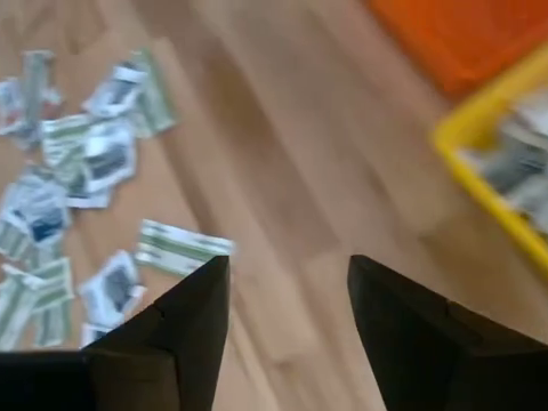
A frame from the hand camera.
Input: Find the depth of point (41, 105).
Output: 33.4 centimeters.
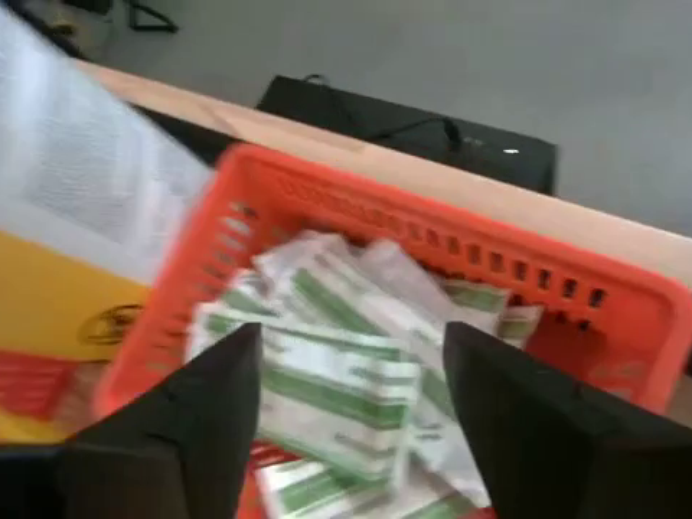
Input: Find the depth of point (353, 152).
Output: 22.4 centimeters.
